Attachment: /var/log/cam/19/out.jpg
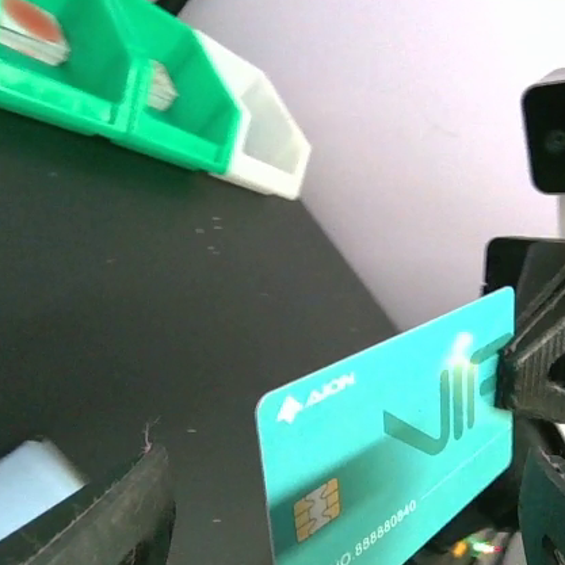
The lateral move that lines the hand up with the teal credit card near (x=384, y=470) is seven millimetres to the right.
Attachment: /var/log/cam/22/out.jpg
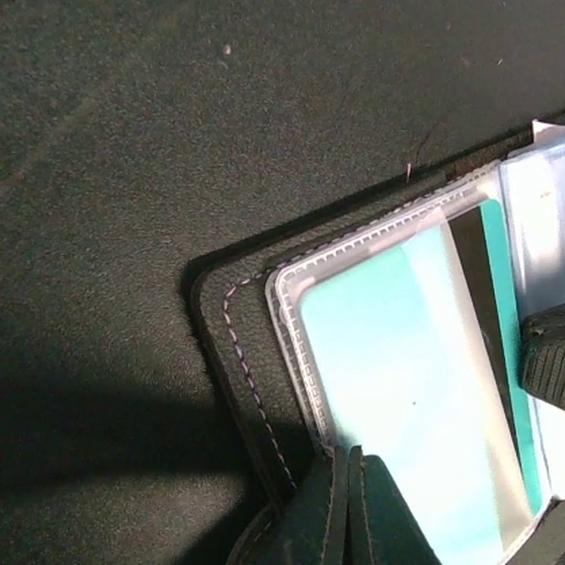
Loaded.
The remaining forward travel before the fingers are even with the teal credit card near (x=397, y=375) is fourteen millimetres.
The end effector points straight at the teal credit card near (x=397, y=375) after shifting nine millimetres to the right and fourteen millimetres up.
